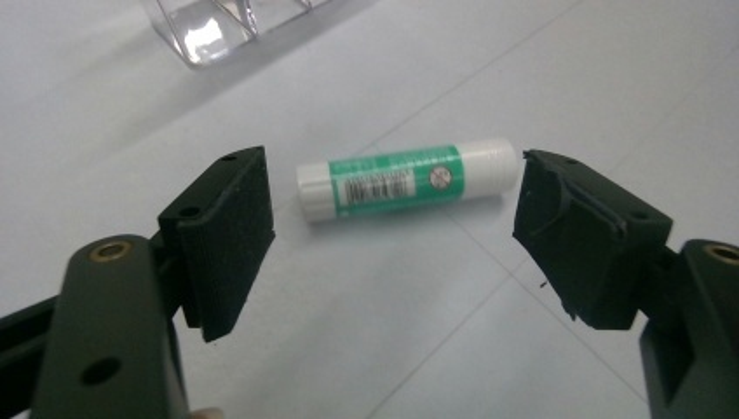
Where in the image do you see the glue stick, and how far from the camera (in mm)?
(405, 178), 160 mm

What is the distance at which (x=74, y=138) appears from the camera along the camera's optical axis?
19.2 centimetres

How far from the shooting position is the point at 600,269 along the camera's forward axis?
79mm

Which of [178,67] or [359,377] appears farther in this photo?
[178,67]

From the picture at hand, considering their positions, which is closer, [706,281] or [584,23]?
[706,281]

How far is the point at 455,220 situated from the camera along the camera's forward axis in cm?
17.6

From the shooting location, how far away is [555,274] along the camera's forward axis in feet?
0.306

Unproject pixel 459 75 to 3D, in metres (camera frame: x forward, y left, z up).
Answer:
(0.223, -0.054, 0.078)

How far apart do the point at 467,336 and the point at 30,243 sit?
7.58 inches

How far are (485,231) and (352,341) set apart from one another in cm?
7.8

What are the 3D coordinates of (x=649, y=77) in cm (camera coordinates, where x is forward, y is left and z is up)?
(22.3, -16.8, 7.8)

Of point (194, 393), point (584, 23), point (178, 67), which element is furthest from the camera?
point (584, 23)

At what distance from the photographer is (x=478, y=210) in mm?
180

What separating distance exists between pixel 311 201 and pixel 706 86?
0.798 ft

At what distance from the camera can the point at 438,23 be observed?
0.245 m

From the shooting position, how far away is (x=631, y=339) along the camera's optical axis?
0.152 meters

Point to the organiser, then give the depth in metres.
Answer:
(213, 30), 0.234 metres

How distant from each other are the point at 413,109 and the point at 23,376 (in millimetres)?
188

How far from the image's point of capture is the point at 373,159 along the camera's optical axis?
0.163m
